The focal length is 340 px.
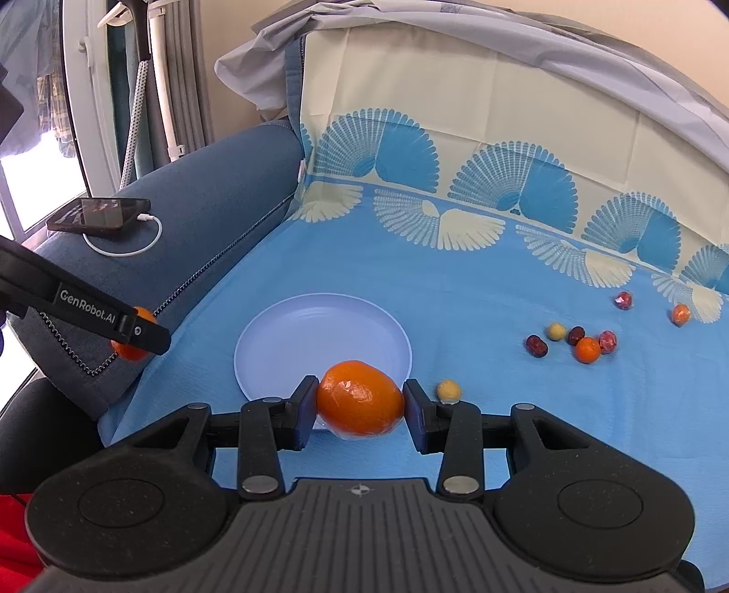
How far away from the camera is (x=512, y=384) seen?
374 mm

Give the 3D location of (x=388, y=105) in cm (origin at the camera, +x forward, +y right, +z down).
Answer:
(60.7, 5.1, -40.5)

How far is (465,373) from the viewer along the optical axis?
0.391 metres

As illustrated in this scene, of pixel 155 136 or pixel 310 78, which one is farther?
pixel 155 136

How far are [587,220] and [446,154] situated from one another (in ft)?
1.082

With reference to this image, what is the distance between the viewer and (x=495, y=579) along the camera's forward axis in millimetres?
33

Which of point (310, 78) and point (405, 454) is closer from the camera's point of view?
point (405, 454)

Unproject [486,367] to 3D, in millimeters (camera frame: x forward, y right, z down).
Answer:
(395, 151, 76)

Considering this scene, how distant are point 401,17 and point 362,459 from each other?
73.5cm

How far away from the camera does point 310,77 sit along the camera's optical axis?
2.051ft

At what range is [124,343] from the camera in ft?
0.470

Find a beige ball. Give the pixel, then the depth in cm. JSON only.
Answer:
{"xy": [449, 391], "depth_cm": 35.1}

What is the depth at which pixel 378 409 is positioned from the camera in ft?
0.405

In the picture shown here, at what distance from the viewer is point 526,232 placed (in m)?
0.626

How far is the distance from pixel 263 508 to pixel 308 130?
29.71 inches

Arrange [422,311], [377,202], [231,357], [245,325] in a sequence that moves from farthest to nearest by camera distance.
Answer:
[377,202]
[422,311]
[245,325]
[231,357]

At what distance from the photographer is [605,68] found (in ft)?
1.351

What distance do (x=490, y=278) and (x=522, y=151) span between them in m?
0.286
